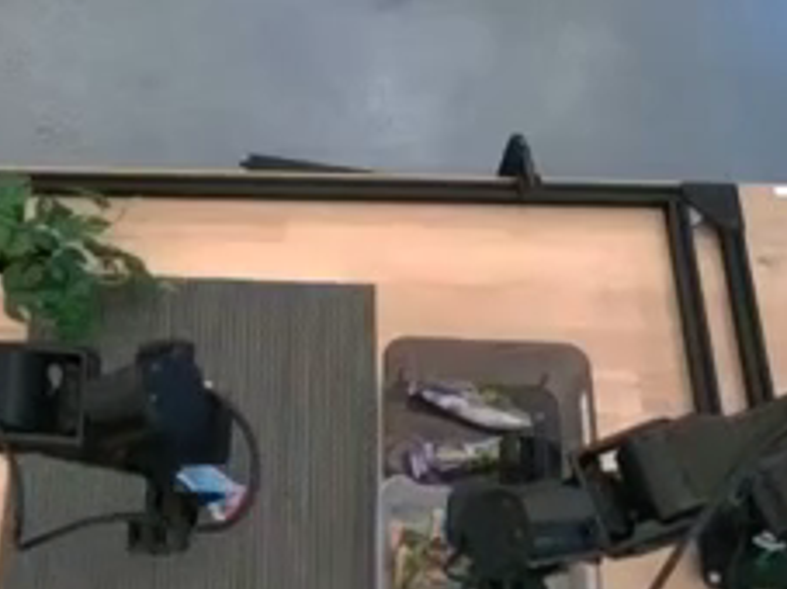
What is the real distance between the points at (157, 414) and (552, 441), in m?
0.351
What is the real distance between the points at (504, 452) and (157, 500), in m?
0.290
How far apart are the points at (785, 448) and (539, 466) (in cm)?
23.1
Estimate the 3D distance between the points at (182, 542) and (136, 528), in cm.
4.5
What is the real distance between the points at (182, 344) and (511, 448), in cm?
28.8
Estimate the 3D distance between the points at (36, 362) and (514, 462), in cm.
39.6
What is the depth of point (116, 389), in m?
0.788
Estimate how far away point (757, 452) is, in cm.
72.1
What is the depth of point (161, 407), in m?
0.792
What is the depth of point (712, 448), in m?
0.731
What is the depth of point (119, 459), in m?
0.870
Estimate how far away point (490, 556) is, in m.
0.783
